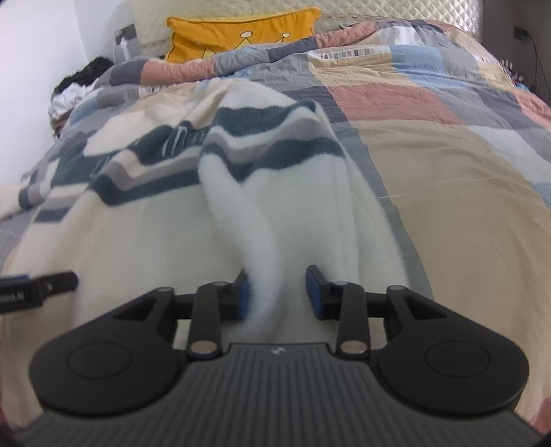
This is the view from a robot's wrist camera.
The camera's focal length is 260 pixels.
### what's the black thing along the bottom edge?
a two-fingered gripper

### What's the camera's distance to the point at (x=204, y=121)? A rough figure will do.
roughly 41 cm

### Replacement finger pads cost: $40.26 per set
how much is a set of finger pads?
$40.26

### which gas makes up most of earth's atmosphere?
nitrogen

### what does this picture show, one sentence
A robot gripper at a white and grey striped garment lying on a patchwork cover.

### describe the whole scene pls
A black two-fingered gripper reaches in from the bottom of the frame, with a fold of pale striped fabric between its fingers. The fabric looks like a garment, white with grey bands, and is spread over a patchwork cover in beige, blue and pink. Some yellow patterned fabric and a few dark items are at the far edge.

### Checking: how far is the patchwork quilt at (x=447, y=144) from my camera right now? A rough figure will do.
roughly 30 cm

